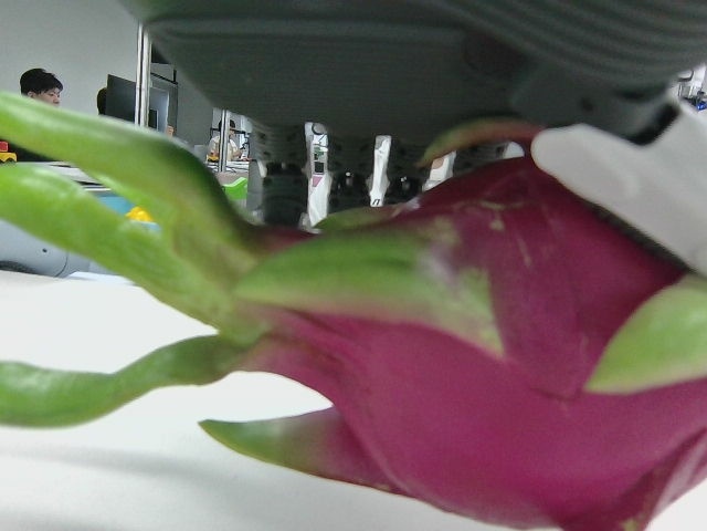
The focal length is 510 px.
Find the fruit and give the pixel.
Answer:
(496, 364)

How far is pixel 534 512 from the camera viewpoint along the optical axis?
0.102 metres

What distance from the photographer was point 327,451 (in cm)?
11.4

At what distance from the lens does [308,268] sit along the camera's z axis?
0.098 meters

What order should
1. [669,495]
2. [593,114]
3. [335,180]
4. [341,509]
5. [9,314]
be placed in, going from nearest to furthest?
[593,114] → [669,495] → [335,180] → [341,509] → [9,314]

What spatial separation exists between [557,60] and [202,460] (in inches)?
8.11

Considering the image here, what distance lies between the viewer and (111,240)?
0.374 feet

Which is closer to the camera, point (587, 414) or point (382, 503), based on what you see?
point (587, 414)

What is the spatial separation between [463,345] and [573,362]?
1.8cm

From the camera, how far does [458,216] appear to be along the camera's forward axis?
0.298 ft

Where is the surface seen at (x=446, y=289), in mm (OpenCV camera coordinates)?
(16, 4, 89)

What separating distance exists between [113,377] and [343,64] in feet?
0.294

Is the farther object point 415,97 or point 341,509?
point 341,509

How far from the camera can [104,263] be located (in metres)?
0.115

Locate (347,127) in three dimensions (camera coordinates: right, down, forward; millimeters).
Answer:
(-1, -25, 95)

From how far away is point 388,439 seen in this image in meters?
0.105

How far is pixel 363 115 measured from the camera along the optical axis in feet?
0.294
